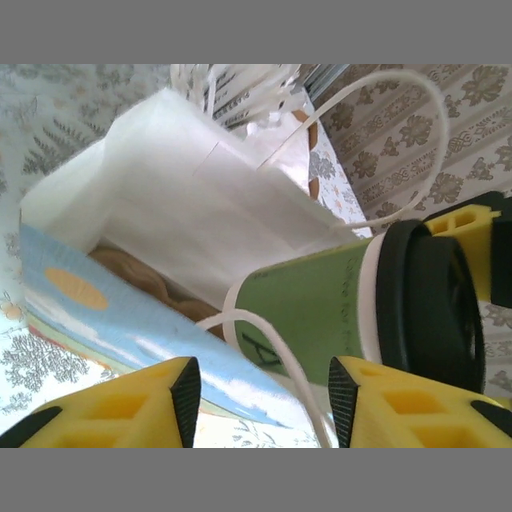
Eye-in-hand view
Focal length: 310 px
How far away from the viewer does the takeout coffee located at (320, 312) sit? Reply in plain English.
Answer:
The camera sees the takeout coffee located at (320, 312) at a depth of 132 mm.
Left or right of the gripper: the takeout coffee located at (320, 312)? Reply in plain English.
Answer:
In this image, the takeout coffee located at (320, 312) sits on the gripper's right.
